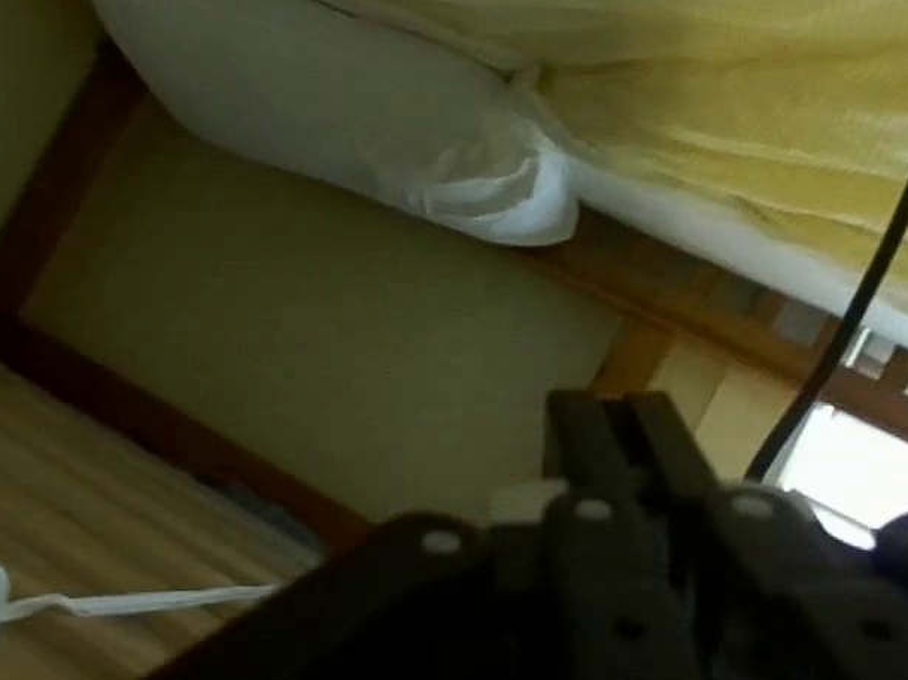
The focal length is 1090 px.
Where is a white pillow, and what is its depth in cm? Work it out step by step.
Pixel: (304, 85)
Edge pixels: (97, 6), (568, 186)
Apparent span = sqrt((568 - 97)^2 + (186 - 6)^2) = 504 px
True span ≈ 63.2 cm
Depth = focal length * true span / apparent span = 1090 * 63.2 / 504 = 136.7 cm
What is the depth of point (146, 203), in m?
1.639
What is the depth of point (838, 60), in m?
0.807
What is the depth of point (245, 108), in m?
1.361
